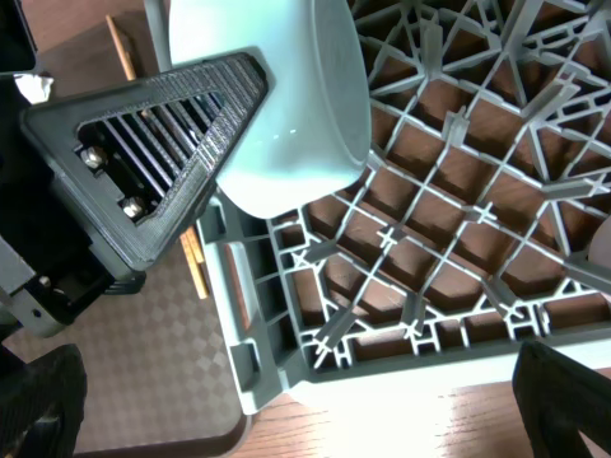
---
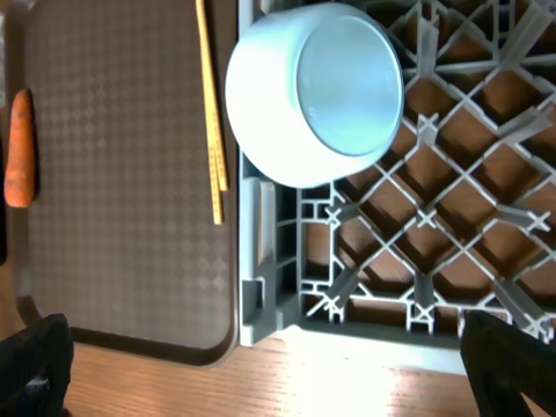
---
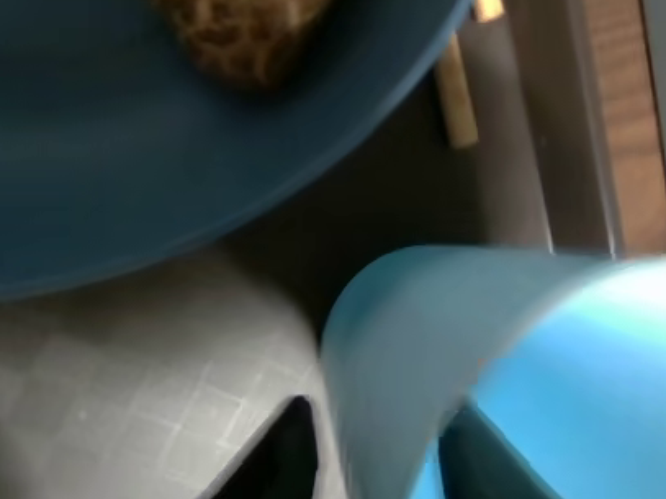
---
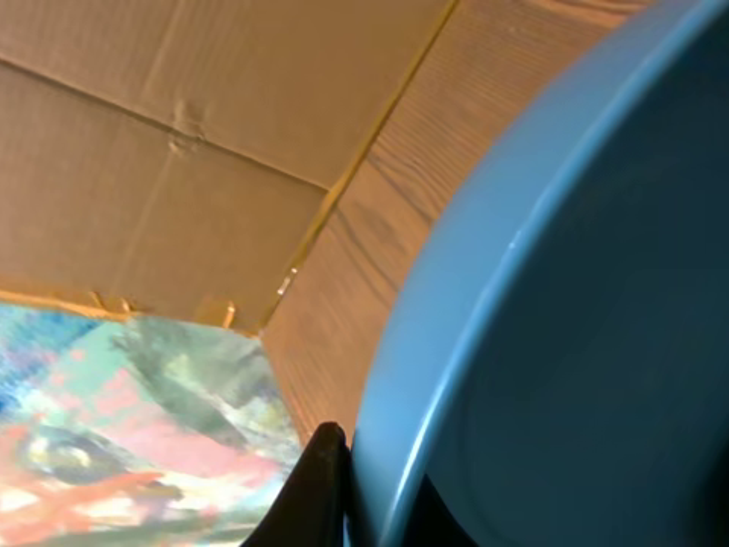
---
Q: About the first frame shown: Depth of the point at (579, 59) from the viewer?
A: 27.0 cm
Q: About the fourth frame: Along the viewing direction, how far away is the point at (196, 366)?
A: 64.1 cm
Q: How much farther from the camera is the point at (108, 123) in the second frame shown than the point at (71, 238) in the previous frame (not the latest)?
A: 30.3 cm
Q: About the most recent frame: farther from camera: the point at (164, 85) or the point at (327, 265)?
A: the point at (327, 265)
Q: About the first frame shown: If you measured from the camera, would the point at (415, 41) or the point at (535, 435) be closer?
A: the point at (535, 435)
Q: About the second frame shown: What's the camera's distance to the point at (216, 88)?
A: 34.9 cm
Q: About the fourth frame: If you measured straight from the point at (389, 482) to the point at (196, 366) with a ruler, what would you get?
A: 62.7 cm
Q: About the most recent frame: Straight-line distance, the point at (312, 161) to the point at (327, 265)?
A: 11.3 cm
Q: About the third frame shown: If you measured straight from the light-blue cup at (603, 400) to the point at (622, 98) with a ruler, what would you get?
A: 9.5 cm
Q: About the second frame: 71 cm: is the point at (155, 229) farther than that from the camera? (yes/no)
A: no
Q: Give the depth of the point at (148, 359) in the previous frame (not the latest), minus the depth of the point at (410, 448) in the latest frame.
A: 7.7 cm
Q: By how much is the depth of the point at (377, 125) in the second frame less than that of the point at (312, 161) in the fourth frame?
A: 30.4 cm
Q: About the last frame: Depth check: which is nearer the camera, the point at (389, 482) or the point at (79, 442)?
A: the point at (389, 482)
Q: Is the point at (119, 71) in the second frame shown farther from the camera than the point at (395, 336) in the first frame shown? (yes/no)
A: yes
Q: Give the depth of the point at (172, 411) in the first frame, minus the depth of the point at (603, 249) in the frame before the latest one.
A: 22.8 cm
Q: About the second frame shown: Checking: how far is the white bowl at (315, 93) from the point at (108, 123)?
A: 28.2 cm
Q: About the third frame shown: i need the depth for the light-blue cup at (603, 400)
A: 11.6 cm
